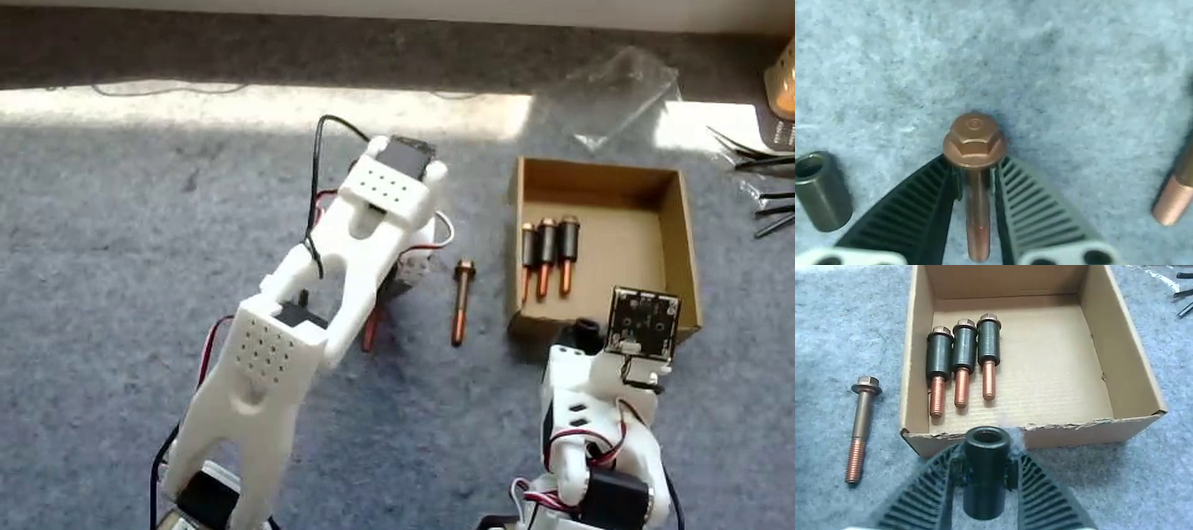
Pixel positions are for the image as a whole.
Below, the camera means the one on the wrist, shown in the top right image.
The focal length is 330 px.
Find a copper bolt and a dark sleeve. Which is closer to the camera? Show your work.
Copper bolt: at (975, 152), depth: about 10.1 cm
Dark sleeve: at (818, 189), depth: about 12.9 cm
Comparison: 10.1 < 12.9
Closer: copper bolt
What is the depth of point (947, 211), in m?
0.11
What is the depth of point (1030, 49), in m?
0.10
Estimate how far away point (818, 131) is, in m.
0.13
